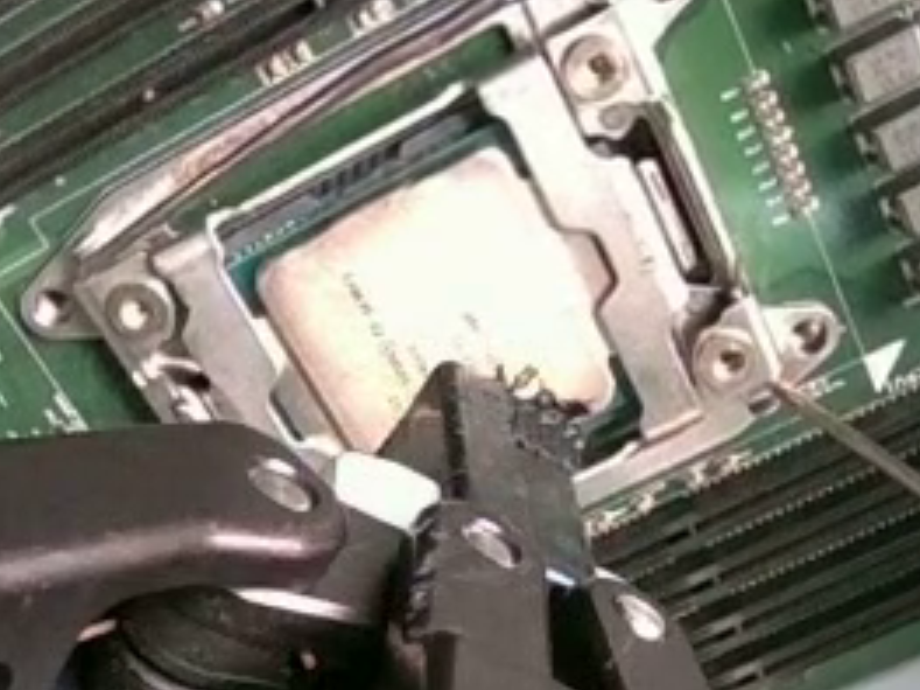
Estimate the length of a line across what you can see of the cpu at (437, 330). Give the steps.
Actual span ≈ 4.1 cm
Edges: (315, 392), (577, 260)
Span in pixels = √((577 − 315)² + (392 − 260)²) = 293 px
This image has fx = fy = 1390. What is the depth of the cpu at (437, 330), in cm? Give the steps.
Depth = focal length × actual span ÷ span in pixels = 1390 × 4.1 ÷ 293 = 19.5 cm
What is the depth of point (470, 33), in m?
0.182
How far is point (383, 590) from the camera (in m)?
0.119
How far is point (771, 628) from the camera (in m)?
0.227
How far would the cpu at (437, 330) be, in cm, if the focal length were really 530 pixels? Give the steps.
Depth = focal length × actual span ÷ span in pixels = 530 × 4.1 ÷ 293 = 7.4 cm
